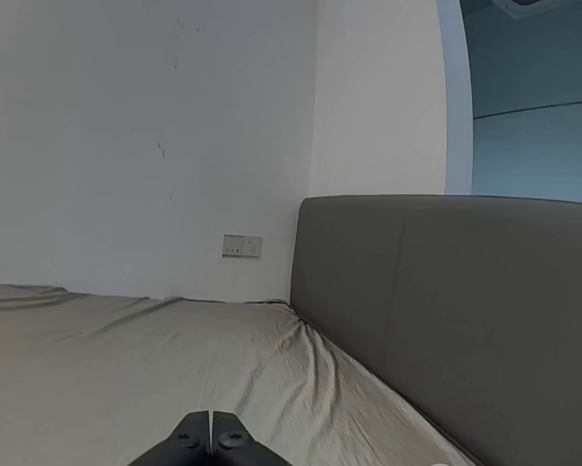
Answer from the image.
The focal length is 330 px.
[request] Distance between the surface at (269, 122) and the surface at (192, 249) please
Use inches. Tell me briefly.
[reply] About 26.7 inches apart.
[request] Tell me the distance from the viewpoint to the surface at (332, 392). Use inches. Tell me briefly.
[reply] About 29.4 inches from the camera.
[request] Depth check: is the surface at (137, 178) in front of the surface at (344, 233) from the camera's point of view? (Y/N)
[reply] N
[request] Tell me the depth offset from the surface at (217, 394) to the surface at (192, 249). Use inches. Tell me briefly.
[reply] Roughly 28.5 inches farther from the camera.
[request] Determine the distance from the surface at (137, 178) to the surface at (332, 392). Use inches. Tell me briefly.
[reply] About 44.0 inches, straight-line.
